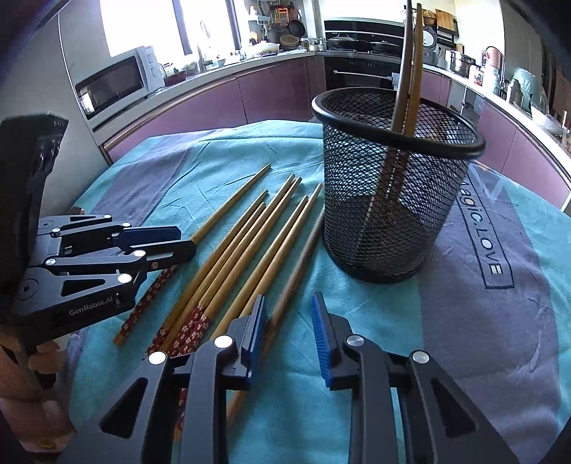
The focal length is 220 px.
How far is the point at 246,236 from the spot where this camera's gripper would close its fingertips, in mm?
59

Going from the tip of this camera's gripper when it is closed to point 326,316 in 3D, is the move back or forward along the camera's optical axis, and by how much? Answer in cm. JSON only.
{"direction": "back", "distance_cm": 3.4}

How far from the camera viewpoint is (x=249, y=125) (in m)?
0.277

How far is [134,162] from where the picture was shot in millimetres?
280

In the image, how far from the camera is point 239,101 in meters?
0.870

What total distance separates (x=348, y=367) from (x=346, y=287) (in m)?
0.062

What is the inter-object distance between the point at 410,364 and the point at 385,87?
7.460ft

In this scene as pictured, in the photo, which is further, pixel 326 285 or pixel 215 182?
pixel 215 182

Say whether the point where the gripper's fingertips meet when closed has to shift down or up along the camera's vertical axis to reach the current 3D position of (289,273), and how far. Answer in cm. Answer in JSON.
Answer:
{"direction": "up", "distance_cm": 2.0}

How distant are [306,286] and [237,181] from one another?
132mm

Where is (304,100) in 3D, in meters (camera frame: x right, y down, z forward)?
(0.156, -1.317, 1.652)

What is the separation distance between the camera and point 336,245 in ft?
0.433

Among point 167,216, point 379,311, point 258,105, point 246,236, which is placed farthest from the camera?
point 258,105

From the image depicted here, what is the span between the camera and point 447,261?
126 millimetres

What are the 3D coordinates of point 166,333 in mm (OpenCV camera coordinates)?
(-76, 54, 114)

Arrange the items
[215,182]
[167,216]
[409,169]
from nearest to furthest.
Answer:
1. [409,169]
2. [167,216]
3. [215,182]

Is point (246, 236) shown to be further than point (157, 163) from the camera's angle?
No

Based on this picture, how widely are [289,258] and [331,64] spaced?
2.246 m

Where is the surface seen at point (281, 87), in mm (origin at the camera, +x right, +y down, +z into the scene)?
(-40, -1086, 1201)

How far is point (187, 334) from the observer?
113 millimetres

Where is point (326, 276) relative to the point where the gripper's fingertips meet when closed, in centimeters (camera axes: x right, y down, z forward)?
(2.3, -1.8, 0.3)

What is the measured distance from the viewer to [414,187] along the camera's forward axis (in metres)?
0.074

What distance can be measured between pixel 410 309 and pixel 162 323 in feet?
0.515

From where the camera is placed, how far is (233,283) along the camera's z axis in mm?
134

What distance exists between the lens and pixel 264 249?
15.0cm

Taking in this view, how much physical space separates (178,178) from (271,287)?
0.185 m
